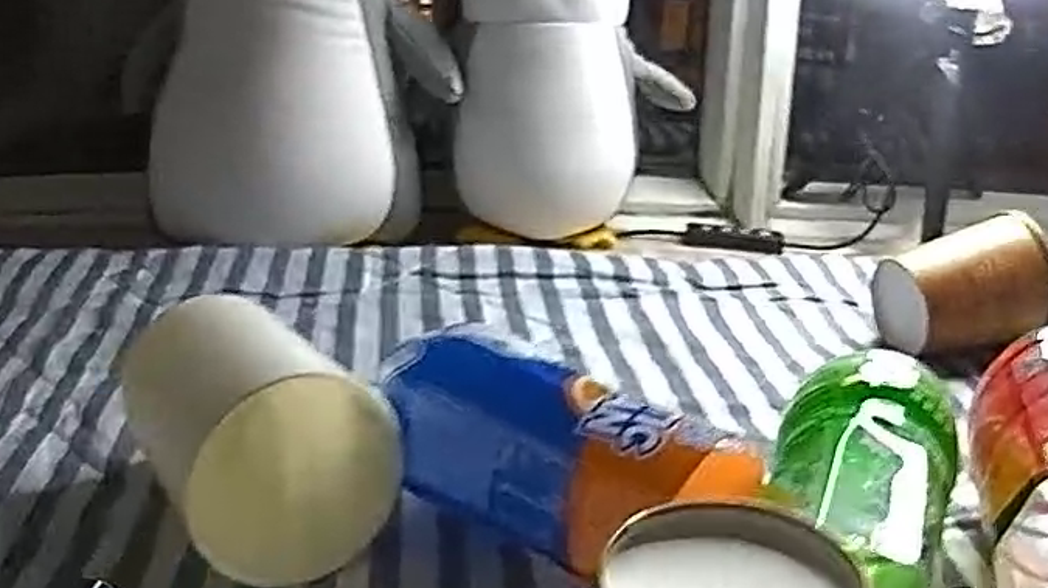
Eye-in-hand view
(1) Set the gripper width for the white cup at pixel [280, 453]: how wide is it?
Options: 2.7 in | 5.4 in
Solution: 2.7 in
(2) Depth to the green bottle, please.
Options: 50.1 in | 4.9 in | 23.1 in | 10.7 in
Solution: 10.7 in
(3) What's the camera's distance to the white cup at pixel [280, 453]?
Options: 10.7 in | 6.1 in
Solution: 10.7 in
